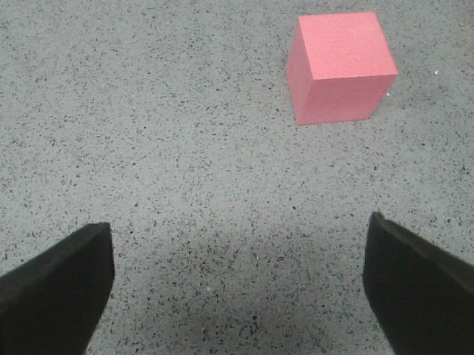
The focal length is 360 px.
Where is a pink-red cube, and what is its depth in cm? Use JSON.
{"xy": [341, 69], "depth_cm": 24.8}
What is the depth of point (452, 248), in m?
0.25
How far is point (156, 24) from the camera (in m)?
0.34
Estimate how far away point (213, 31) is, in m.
0.34
